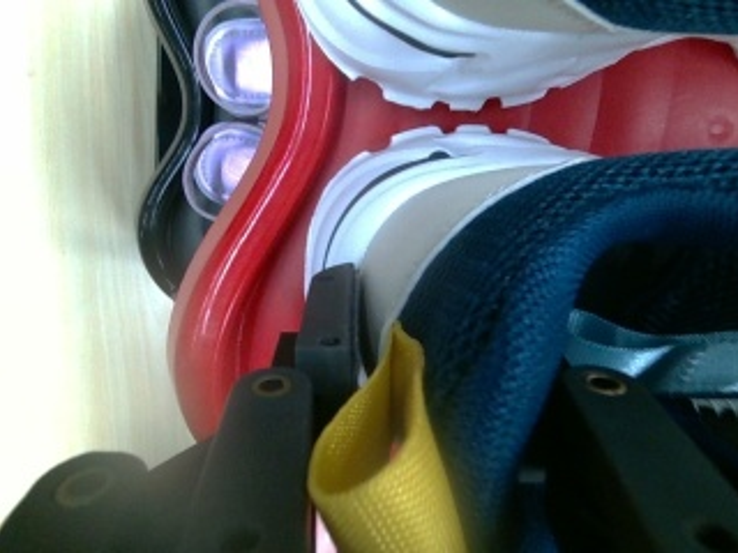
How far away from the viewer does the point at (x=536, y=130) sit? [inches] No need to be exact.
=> 5 inches
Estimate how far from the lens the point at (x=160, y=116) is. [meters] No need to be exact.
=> 0.40 meters
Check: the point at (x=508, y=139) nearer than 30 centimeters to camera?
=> yes
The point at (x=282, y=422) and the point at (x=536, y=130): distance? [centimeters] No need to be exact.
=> 10 centimeters
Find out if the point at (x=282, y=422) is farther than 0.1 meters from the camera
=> no
